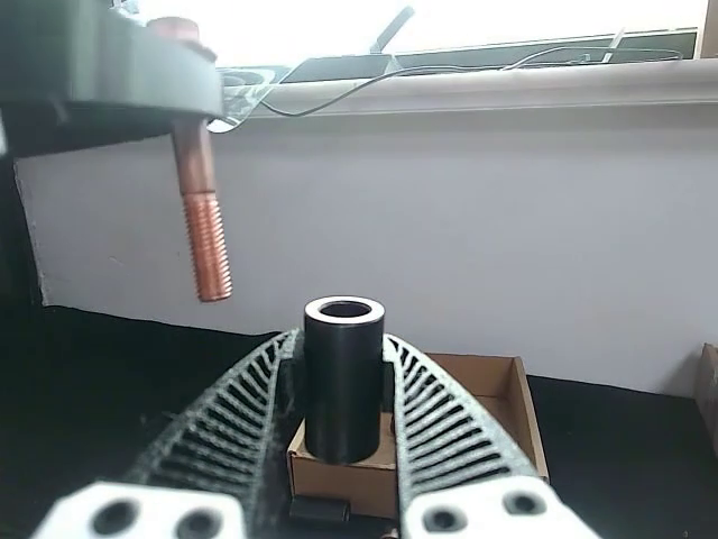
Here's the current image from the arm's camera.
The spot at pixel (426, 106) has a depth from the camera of 42.5 centimetres.
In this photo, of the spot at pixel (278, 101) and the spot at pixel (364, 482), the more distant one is the spot at pixel (278, 101).
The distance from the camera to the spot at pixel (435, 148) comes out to 45.3 centimetres.
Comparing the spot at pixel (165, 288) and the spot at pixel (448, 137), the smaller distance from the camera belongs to the spot at pixel (448, 137).
